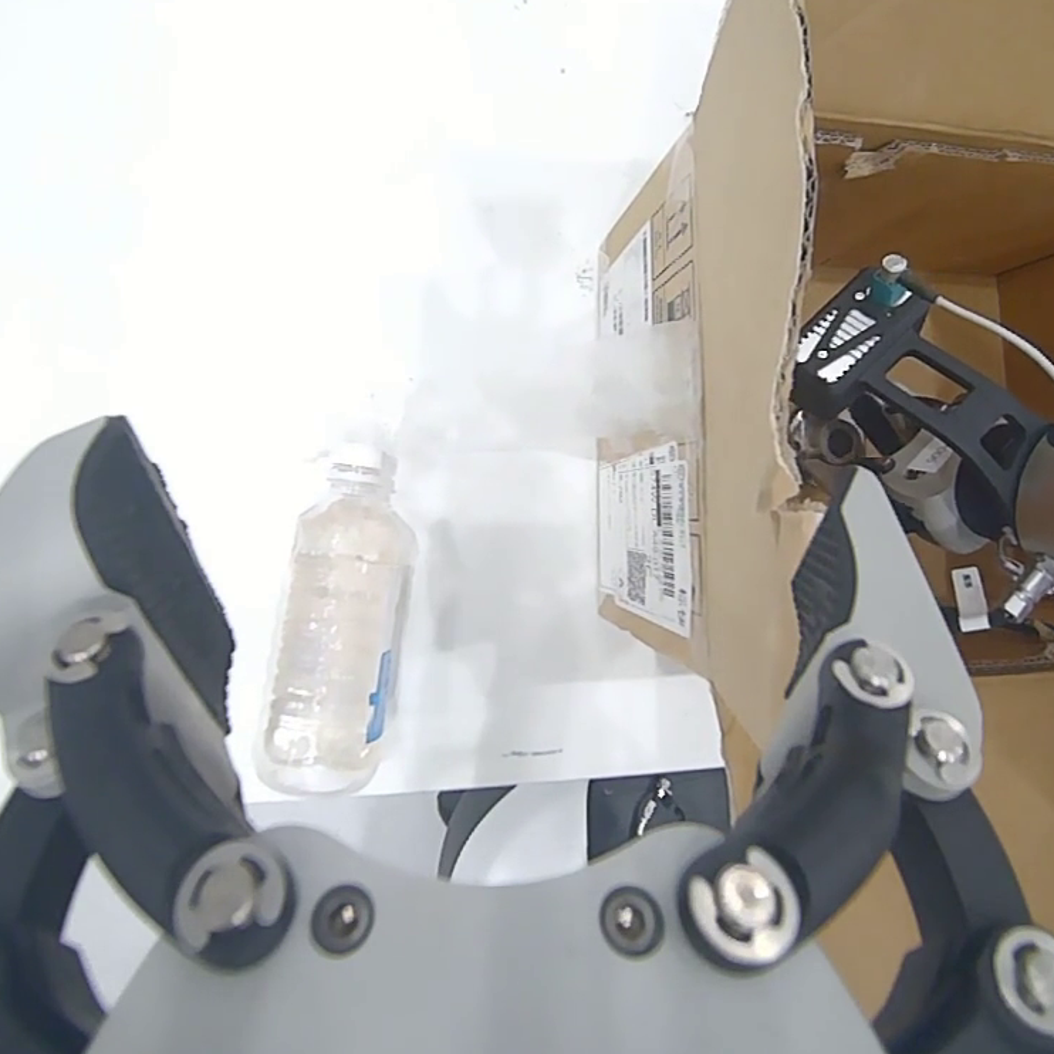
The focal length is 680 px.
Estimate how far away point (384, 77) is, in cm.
43.4
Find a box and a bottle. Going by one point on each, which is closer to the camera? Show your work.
Box: at (1013, 41), depth ≈ 27.0 cm
Bottle: at (331, 676), depth ≈ 34.6 cm
Comparison: 27.0 < 34.6
Closer: box
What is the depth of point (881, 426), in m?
0.387
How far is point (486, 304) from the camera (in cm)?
43.2
